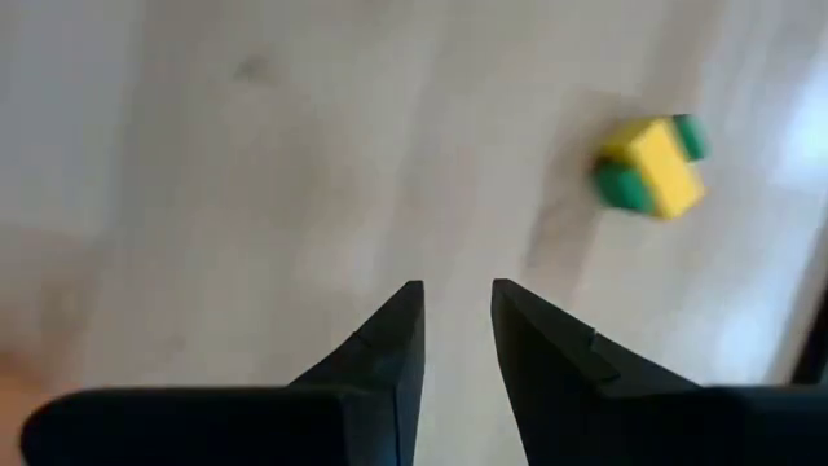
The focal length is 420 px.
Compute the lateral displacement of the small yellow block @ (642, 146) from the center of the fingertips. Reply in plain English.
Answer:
The lateral shift required before the jaws line up with the small yellow block @ (642, 146) is 12.6 centimetres to the right.
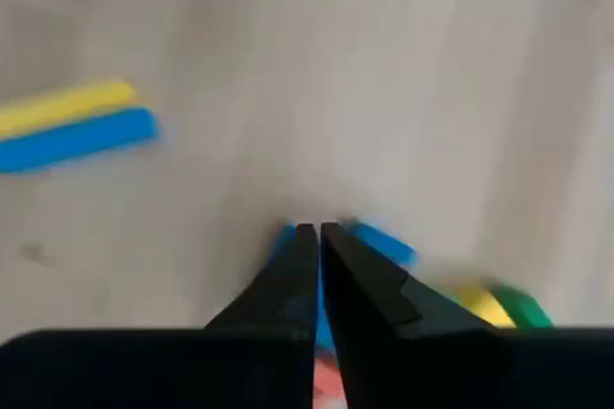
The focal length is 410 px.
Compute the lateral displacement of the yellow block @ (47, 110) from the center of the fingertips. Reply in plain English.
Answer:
The lateral shift required before the jaws line up with the yellow block @ (47, 110) is 11.7 centimetres to the left.
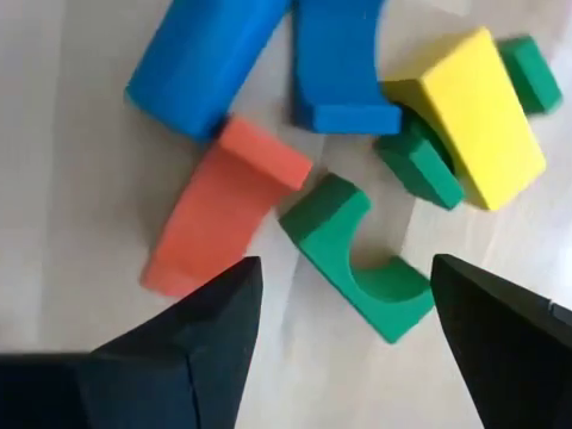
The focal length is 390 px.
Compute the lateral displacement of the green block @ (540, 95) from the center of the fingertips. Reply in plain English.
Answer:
The lateral shift required before the jaws line up with the green block @ (540, 95) is 7.7 centimetres to the right.
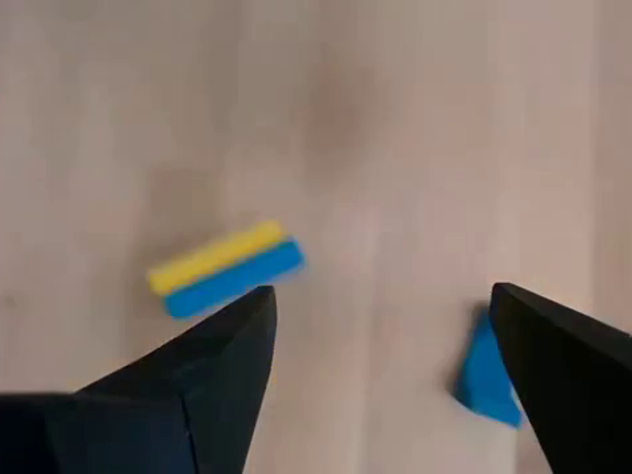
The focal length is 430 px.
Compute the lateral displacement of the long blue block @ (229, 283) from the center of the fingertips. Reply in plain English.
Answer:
The lateral shift required before the jaws line up with the long blue block @ (229, 283) is 6.7 centimetres to the left.
